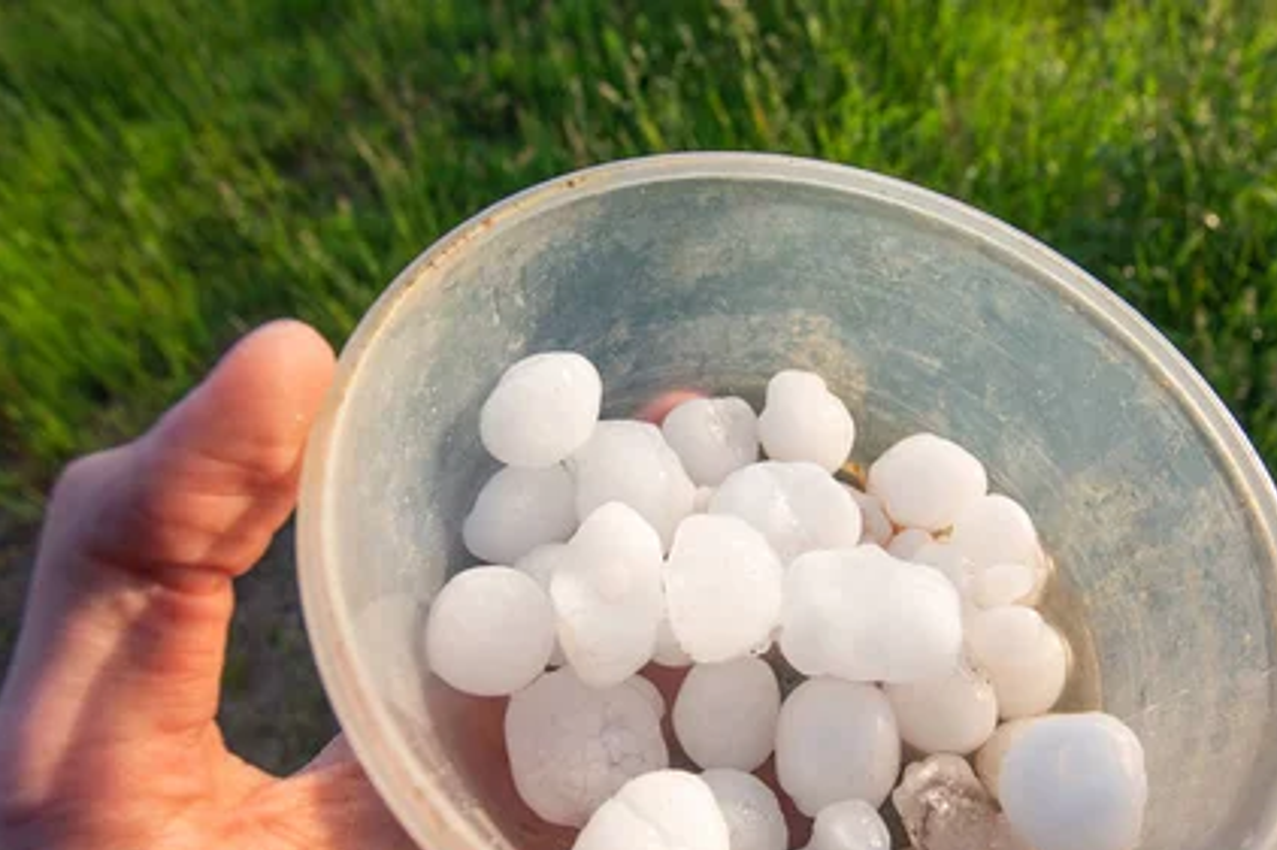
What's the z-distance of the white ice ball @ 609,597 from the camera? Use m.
The camera is 0.250 meters from the white ice ball @ 609,597.
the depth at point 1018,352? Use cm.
Somewhere near 27.9 centimeters.
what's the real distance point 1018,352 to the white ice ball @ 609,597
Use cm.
Approximately 7.3 centimeters.
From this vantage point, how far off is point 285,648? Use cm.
Around 34.7 centimeters.
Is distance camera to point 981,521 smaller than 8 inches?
No
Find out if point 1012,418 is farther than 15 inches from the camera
No
